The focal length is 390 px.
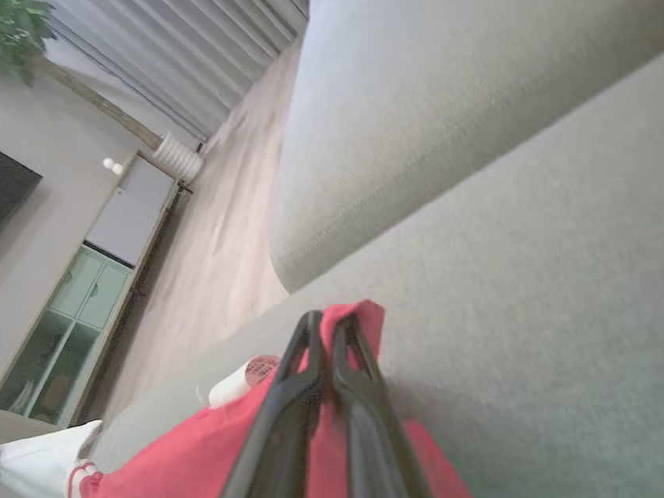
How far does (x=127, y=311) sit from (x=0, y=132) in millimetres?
1418

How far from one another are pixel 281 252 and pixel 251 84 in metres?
3.40

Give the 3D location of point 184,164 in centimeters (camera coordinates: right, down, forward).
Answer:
(-120.0, -68.4, 322.2)

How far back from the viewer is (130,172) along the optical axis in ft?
8.92

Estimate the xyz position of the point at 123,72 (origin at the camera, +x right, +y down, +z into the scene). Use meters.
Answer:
(-1.833, -1.548, 3.507)

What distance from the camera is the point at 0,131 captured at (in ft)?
8.25

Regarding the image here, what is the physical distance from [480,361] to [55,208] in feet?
9.89

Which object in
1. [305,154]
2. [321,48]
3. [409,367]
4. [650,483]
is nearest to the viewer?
[650,483]

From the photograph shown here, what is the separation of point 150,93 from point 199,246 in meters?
2.23

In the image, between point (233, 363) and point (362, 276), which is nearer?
point (362, 276)

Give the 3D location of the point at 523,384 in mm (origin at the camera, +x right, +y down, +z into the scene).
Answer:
(88, 62, 173)

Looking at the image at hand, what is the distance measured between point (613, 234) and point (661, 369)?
71 mm

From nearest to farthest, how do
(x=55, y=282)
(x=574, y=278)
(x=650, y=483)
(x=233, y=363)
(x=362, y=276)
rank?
(x=650, y=483), (x=574, y=278), (x=362, y=276), (x=233, y=363), (x=55, y=282)

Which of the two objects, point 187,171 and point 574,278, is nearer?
point 574,278

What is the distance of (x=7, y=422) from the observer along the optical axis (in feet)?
5.38

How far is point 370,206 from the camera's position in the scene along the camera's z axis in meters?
0.47

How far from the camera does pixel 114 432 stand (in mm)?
565

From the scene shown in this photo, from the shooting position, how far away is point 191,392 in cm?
42.4

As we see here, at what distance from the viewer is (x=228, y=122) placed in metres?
3.53

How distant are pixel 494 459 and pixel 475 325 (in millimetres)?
70

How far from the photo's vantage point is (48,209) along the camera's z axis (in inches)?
97.80

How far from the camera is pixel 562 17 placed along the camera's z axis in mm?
368

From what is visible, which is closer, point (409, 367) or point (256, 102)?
point (409, 367)
